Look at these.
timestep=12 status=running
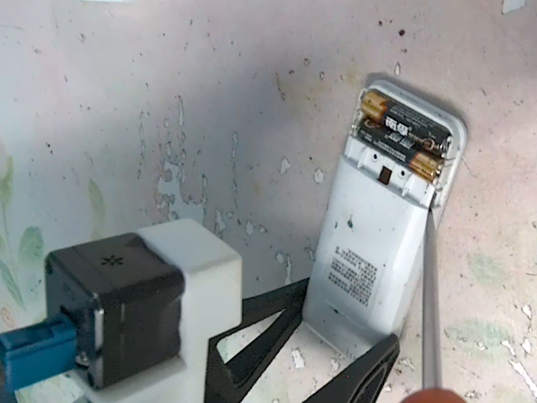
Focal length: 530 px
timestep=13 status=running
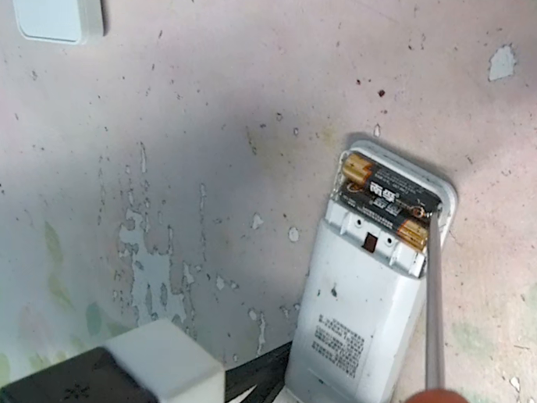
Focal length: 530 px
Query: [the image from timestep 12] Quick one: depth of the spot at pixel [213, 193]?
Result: 13.5 inches
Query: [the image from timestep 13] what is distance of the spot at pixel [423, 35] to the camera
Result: 7.8 inches
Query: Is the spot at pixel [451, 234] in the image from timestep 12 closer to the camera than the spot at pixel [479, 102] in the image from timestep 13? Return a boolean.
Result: False
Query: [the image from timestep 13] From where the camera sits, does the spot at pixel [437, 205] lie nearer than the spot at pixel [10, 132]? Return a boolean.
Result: True
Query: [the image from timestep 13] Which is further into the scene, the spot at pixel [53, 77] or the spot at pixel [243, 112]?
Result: The spot at pixel [53, 77]
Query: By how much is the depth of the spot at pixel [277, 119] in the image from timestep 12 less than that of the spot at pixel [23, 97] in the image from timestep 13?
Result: 3.9 inches
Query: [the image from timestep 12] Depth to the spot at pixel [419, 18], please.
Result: 8.7 inches
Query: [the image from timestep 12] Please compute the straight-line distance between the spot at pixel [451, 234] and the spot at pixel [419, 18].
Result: 3.6 inches
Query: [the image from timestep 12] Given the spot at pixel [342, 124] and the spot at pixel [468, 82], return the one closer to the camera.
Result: The spot at pixel [468, 82]
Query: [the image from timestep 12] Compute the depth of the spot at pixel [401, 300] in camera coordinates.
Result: 9.6 inches
